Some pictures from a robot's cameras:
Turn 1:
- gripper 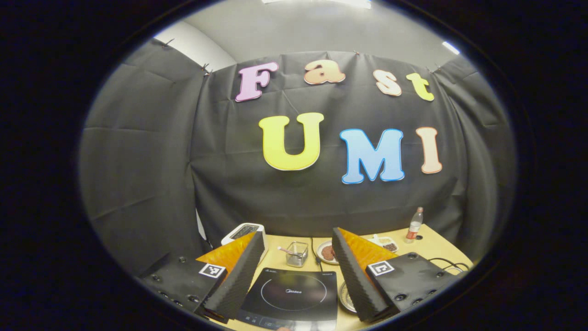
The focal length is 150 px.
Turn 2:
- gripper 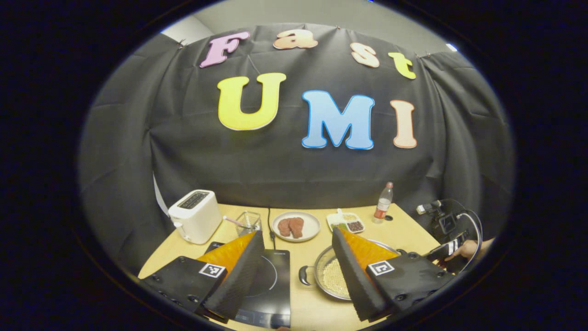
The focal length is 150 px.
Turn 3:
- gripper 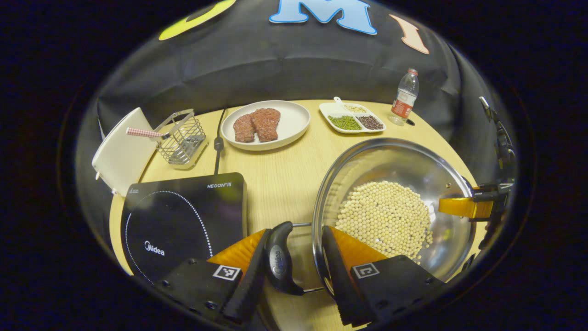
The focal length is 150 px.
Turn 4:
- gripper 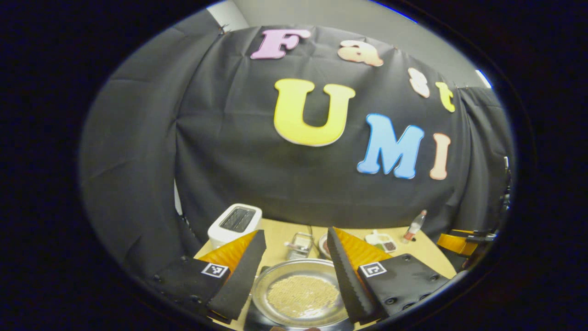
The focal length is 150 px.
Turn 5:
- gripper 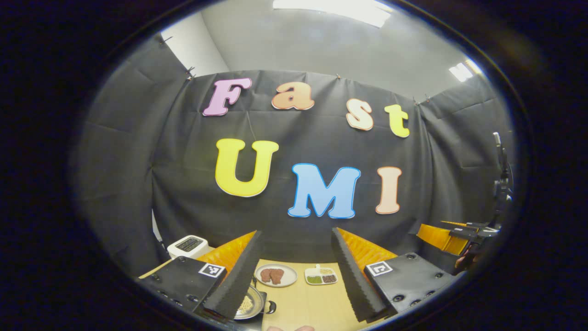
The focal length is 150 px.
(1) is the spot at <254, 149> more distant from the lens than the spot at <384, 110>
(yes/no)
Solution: no
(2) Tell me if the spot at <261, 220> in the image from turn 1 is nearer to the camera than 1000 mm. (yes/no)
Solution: yes
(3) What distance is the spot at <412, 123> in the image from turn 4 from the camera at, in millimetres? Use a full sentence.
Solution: From the look of it, the spot at <412, 123> in the image from turn 4 is 549 mm from the camera.
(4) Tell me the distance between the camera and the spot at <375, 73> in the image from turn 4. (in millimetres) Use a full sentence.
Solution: The spot at <375, 73> in the image from turn 4 is at a depth of 525 mm.
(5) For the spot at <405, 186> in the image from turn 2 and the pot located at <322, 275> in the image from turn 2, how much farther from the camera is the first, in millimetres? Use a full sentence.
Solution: The range offset of the spot at <405, 186> in the image from turn 2 beyond the pot located at <322, 275> in the image from turn 2 is 420 mm.
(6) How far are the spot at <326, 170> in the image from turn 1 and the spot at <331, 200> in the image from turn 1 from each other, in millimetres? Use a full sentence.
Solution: The distance separating the spot at <326, 170> in the image from turn 1 and the spot at <331, 200> in the image from turn 1 is roughly 184 mm.
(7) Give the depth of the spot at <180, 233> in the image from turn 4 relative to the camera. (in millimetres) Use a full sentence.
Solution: The spot at <180, 233> in the image from turn 4 is at a depth of 607 mm.
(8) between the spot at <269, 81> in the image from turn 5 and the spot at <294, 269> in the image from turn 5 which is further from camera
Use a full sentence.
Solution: Depth comparison of the spot at <269, 81> in the image from turn 5 and the spot at <294, 269> in the image from turn 5: the farther is the spot at <269, 81> in the image from turn 5.
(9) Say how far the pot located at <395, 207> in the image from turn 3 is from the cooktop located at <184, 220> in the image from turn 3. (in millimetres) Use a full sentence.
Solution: The distance of the pot located at <395, 207> in the image from turn 3 from the cooktop located at <184, 220> in the image from turn 3 is about 304 mm.
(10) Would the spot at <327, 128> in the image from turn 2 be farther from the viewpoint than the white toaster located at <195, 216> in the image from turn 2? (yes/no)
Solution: yes
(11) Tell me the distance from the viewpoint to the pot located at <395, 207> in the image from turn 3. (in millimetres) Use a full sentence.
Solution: From the look of it, the pot located at <395, 207> in the image from turn 3 is 188 mm from the camera.
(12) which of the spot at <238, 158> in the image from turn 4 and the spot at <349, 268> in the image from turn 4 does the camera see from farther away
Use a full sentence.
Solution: Comparing the spot at <349, 268> in the image from turn 4 and the spot at <238, 158> in the image from turn 4, the more distant object is the spot at <238, 158> in the image from turn 4.
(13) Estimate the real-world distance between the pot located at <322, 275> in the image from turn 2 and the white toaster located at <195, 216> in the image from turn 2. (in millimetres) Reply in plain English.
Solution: Straight-line distance, the pot located at <322, 275> in the image from turn 2 to the white toaster located at <195, 216> in the image from turn 2: 472 mm.
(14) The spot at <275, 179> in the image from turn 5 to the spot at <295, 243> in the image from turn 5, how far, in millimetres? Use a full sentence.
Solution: As the crow flies, the spot at <275, 179> in the image from turn 5 to the spot at <295, 243> in the image from turn 5 is 419 mm.
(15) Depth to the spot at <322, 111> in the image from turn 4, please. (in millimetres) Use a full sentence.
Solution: Measured from the camera, the spot at <322, 111> in the image from turn 4 is 578 mm away.
